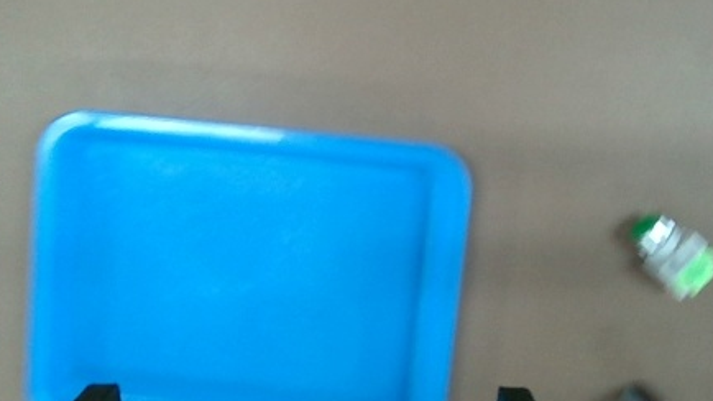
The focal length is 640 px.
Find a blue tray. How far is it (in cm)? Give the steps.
Pixel: (257, 278)
Opposite edges: (34, 270), (455, 313)
Size in pixels = √((455 − 34)² + (313 − 270)²) = 423 px
True size ≈ 33.1 cm
Distance = focal length × true size ÷ size in pixels = 640 × 33.1 ÷ 423 = 50.1 cm
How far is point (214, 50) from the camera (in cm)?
50.1
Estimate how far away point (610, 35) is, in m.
0.495
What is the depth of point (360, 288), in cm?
51.9
